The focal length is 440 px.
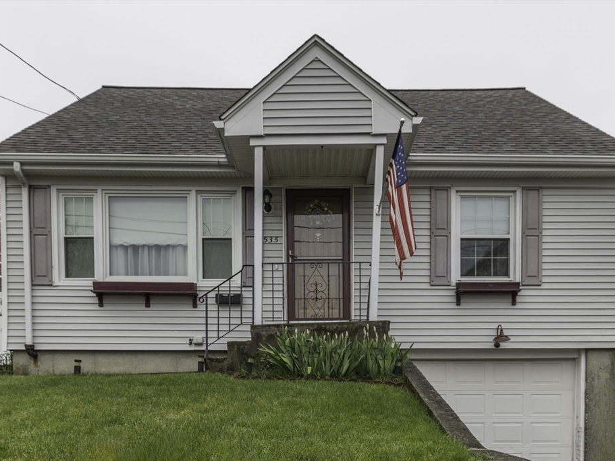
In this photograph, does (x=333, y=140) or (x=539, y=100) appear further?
(x=539, y=100)

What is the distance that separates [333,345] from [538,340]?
12.0ft

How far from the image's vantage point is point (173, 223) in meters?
7.03

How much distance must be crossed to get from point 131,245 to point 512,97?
26.3 ft

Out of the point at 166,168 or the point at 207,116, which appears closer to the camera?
the point at 166,168

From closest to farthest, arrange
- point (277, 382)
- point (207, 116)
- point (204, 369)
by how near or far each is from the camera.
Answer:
point (277, 382)
point (204, 369)
point (207, 116)

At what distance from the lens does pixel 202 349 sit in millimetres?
6839

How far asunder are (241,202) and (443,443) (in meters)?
4.58

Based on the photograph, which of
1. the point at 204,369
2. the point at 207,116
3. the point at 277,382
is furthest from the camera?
the point at 207,116

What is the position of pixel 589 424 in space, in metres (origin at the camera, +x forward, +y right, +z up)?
(6.78, 4.36, -3.00)

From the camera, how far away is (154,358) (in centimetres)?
692

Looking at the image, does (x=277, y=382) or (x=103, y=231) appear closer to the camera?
(x=277, y=382)

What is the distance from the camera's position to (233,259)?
692cm

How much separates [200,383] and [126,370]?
231 centimetres

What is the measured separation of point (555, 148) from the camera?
6792 millimetres

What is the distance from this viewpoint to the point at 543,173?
6.67m

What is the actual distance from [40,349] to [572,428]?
329 inches

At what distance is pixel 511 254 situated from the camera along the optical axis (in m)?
6.91

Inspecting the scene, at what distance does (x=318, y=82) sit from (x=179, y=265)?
352 centimetres

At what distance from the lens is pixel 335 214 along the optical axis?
7177 millimetres

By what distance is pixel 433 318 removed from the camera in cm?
687

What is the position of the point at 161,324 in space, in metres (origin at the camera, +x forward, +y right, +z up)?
(6.86, -2.25, -1.44)

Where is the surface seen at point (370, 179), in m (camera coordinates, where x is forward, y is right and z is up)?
(6.81, 0.97, 0.78)
